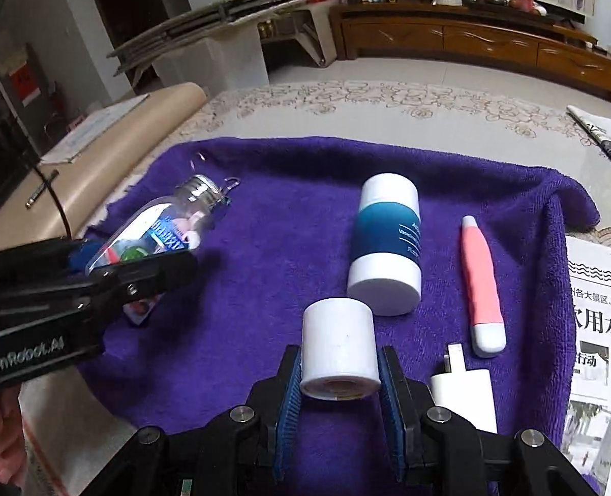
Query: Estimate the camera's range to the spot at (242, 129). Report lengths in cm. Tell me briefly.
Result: Around 35.6 centimetres.
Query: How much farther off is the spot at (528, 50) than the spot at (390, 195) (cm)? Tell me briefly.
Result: My estimate is 98.9 centimetres.
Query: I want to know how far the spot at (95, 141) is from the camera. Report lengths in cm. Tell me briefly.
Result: 40.3 centimetres, roughly.
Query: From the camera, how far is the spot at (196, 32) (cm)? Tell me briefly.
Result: It's 101.2 centimetres away.
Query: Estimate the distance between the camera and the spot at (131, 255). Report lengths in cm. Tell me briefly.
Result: The depth is 14.1 centimetres.
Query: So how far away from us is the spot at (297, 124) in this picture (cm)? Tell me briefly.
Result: Maybe 33.1 centimetres.
